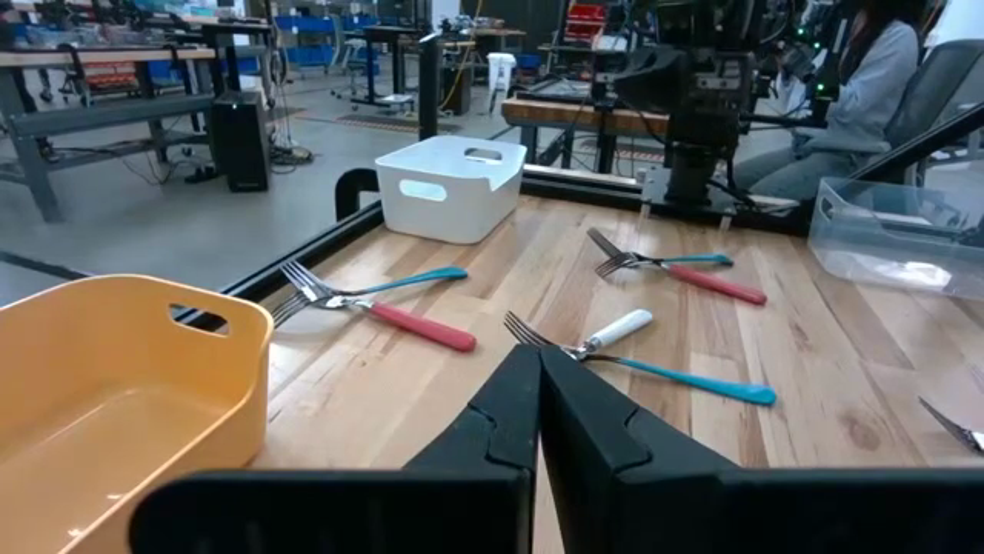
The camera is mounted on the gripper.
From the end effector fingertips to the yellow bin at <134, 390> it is 306 millimetres.
